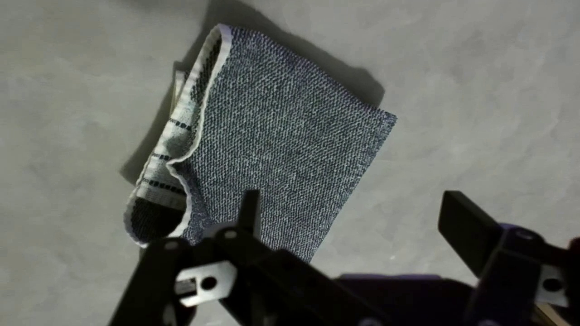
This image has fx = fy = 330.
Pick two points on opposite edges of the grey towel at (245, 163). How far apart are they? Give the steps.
True size ~ 19.7 cm
Edges: (169, 120), (335, 216)
Apparent size = sqrt((335 - 169)**2 + (216 - 120)**2) = 192 px
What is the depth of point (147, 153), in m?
0.325
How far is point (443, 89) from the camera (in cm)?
36.3
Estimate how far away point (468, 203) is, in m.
0.141
